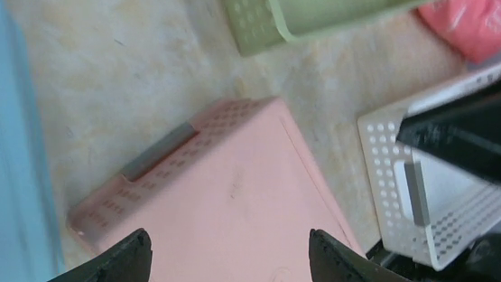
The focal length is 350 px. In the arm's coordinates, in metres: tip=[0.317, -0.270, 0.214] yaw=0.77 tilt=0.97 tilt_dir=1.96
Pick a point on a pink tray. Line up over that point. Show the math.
Pink tray: pixel (228, 207)
Where the gripper would land: (157, 222)
Offset right in the image ≈ 0.058 m
Offset up in the image ≈ 0.009 m
Image right, in the arm's axes = (cos(yaw), sin(yaw)) = (cos(0.77), sin(0.77)) = (0.718, 0.696)
Image up, in the arm's axes = (-sin(yaw), cos(yaw)) = (-0.696, 0.718)
Move = offset right × image right + offset up × image up = 0.058 × (0.718, 0.696) + 0.009 × (-0.696, 0.718) = (0.035, 0.047) m
Goal = tip + move = (0.317, -0.270) + (0.035, 0.047) = (0.352, -0.223) m
Distance to move = √(0.035² + 0.047²) = 0.059 m
Already lined up (within 0.02 m)? 0.059 ≥ 0.02, so no
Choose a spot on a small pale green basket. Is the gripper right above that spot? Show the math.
Small pale green basket: pixel (273, 10)
Where the gripper would land: (157, 222)
Offset right in the image ≈ 0.096 m
Offset up in the image ≈ 0.170 m
Image right, in the arm's axes = (cos(yaw), sin(yaw)) = (cos(0.77), sin(0.77)) = (0.718, 0.696)
Image up, in the arm's axes = (-sin(yaw), cos(yaw)) = (-0.696, 0.718)
Move = offset right × image right + offset up × image up = 0.096 × (0.718, 0.696) + 0.170 × (-0.696, 0.718) = (-0.049, 0.189) m
Goal = tip + move = (0.317, -0.270) + (-0.049, 0.189) = (0.268, -0.081) m
Distance to move = √((-0.049)² + 0.189²) = 0.195 m
Lined up (within 0.02 m)? 0.195 ≥ 0.02, so no
